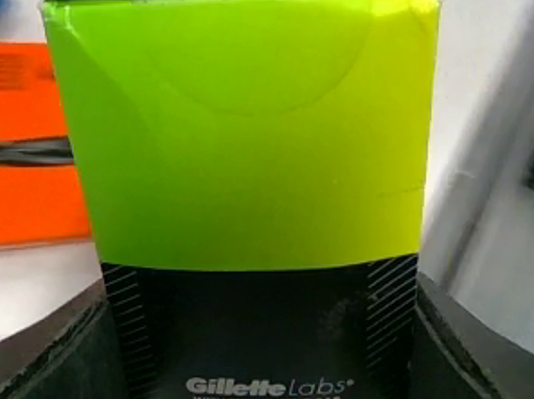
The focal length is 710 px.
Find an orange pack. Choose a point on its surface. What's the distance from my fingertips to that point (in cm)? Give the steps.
Where the fingertips would meet: at (276, 281), depth ≈ 14.9 cm
Orange pack: at (26, 200), depth ≈ 32.8 cm
Ahead = object depth - fingertip depth = 32.8 - 14.9 = 17.9 cm
Right of the fingertips ≈ -12.2 cm
Down from the fingertips ≈ -1.7 cm
Straight-line distance = √(ahead² + right² + down²) = √(17.9² + (-12.2)² + (-1.7)²) = 21.7 cm
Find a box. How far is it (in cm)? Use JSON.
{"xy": [245, 70], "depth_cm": 9.6}
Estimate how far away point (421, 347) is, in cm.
11.5
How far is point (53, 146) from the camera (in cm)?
33.8
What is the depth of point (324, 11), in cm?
9.2
